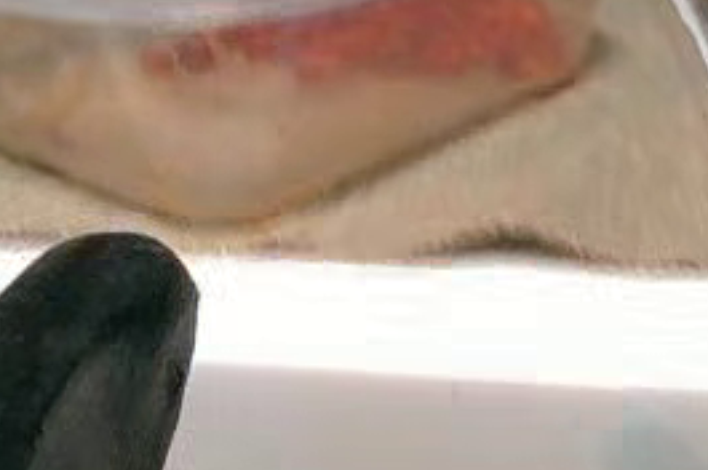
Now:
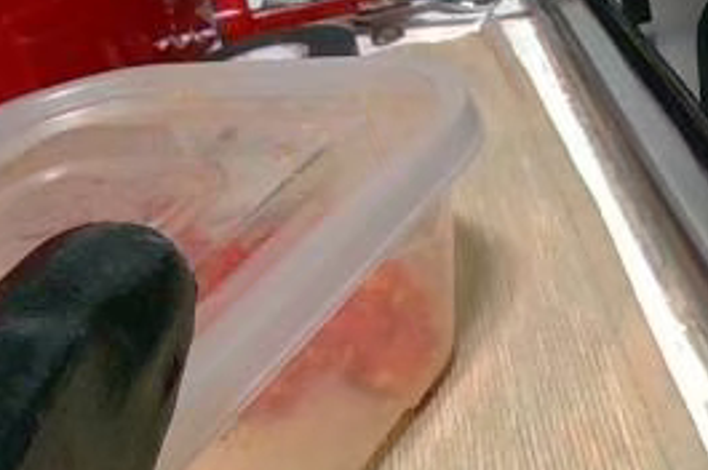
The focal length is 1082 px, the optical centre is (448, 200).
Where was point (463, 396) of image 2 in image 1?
[580, 92]
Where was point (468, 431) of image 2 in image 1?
[581, 106]
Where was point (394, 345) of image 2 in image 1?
[549, 30]
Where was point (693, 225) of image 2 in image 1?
out of view
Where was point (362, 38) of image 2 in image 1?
out of view
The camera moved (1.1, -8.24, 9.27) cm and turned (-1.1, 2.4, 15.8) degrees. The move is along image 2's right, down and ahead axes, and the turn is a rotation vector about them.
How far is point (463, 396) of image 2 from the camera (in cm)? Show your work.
In image 1: (580, 92)
Lens distortion: small
Without the rotation = (580, 92) rotated by (1.1, -2.4, -15.8) degrees = (498, 46)
Parallax in y = 46 − 396 = -350 px
Pixels from centre = 46 − 200 = -154 px
Depth = (focal length × move down − pixels from centre × move ahead) / parallax = (1082 × (-8.24) − (-154) × 9.27) / (-350) = (-8915.68 − (-1427.58)) / (-350) = -7488.1 / (-350) = 21.4 cm
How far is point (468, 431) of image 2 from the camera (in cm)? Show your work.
In image 1: (581, 106)
Lens distortion: small
Without the rotation = (581, 106) rotated by (1.1, -2.4, -15.8) degrees = (503, 59)
Parallax in y = 59 − 431 = -372 px
Pixels from centre = 59 − 200 = -141 px
Depth = (focal length × move down − pixels from centre × move ahead) / parallax = (1082 × (-8.24) − (-141) × 9.27) / (-372) = (-8915.68 − (-1307.07)) / (-372) = -7608.61 / (-372) = 20.5 cm
